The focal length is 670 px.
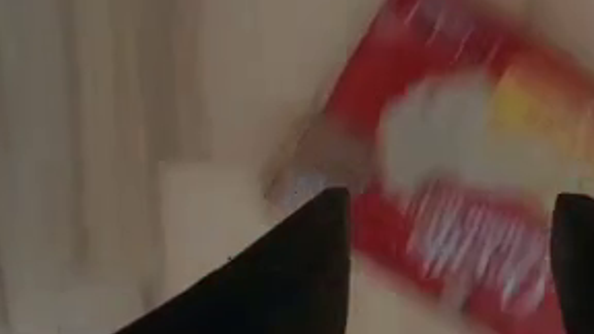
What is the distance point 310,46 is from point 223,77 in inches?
1.35

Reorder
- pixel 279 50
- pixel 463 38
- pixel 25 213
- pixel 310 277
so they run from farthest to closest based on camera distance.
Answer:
pixel 25 213 > pixel 279 50 > pixel 463 38 > pixel 310 277

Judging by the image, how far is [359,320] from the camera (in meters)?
0.27

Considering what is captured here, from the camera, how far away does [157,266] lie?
0.28m

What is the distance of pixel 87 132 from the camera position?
0.872 feet

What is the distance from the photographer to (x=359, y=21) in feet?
0.75

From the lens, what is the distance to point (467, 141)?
0.728ft

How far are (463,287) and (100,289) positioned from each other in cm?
14.6

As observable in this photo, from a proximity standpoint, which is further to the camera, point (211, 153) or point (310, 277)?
point (211, 153)

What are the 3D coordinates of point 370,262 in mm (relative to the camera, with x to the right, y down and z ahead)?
(27, 35, 245)

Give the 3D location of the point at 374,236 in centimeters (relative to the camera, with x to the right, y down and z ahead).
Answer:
(2.8, 2.5, 24.1)

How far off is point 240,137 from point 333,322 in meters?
0.17

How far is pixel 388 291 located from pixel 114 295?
11.1 centimetres

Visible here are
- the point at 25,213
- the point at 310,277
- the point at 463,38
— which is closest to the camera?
the point at 310,277

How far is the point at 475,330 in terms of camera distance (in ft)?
0.81

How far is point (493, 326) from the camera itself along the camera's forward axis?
0.798ft

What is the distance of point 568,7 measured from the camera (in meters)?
0.21

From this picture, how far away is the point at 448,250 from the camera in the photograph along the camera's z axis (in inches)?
9.32

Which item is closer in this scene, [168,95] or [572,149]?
[572,149]

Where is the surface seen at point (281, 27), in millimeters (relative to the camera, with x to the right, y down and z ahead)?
(-5, -49, 237)

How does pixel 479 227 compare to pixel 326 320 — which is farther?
pixel 479 227

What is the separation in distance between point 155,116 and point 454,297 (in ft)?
0.42

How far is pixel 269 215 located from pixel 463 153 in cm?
8.0
